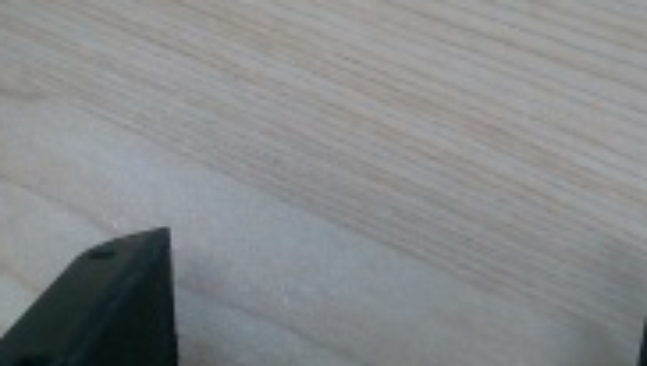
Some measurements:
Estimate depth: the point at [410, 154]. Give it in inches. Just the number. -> 5.0
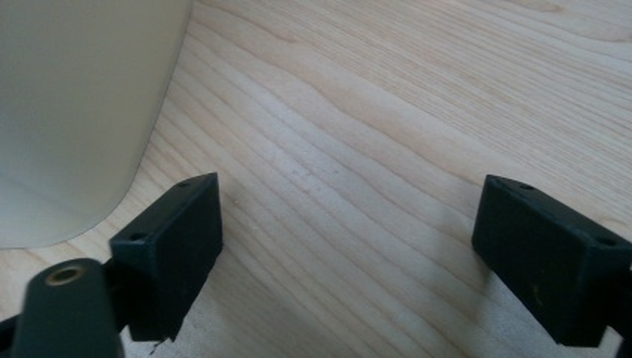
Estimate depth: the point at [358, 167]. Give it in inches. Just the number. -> 4.6
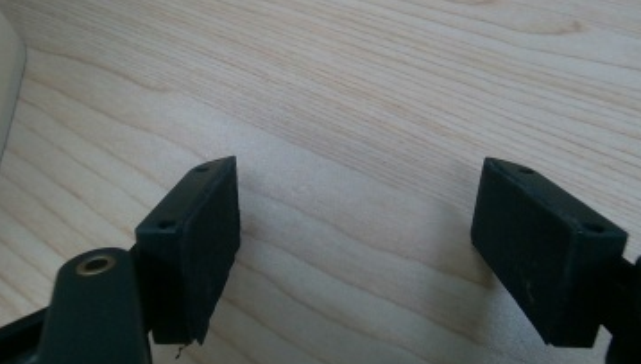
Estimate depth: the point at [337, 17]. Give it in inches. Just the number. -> 5.8
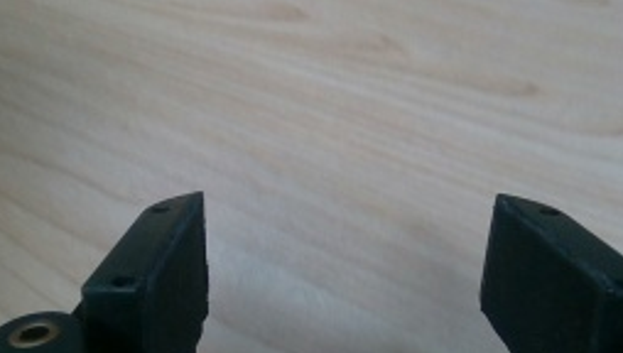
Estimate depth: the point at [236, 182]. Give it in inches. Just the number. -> 6.1
